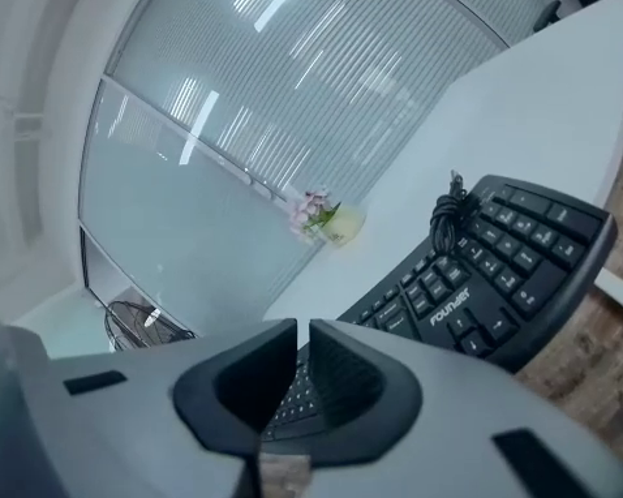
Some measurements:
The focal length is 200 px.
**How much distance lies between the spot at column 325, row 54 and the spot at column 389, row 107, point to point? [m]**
Roughly 0.276 m in a straight line.

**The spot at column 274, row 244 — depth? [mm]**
Around 772 mm.

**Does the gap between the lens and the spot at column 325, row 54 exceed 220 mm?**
Yes

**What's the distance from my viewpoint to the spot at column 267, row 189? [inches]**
I'd say 26.2 in.

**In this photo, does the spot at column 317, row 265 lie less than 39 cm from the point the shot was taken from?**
No

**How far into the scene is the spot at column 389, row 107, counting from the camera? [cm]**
I'd estimate 51.1 cm.

